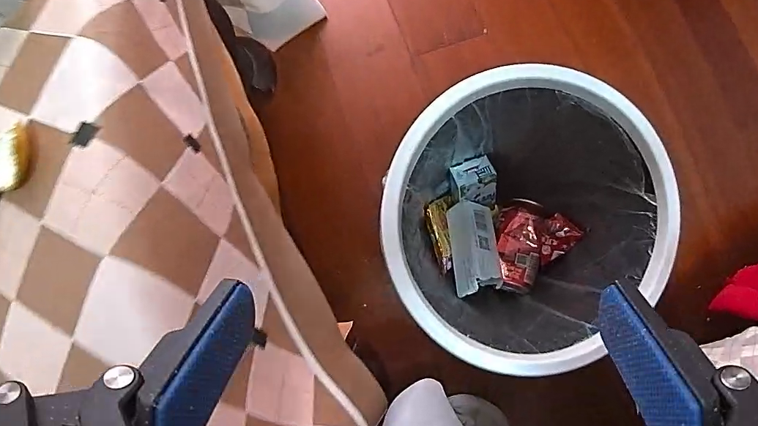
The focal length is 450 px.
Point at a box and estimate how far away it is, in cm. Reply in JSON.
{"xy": [472, 179], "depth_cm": 51.6}
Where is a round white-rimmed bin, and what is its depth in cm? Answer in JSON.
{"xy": [565, 143], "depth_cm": 43.7}
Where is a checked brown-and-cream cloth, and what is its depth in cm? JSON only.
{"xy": [142, 203], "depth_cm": 17.9}
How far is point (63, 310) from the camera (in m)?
0.15
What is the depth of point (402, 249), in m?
0.33
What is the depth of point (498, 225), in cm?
54.3
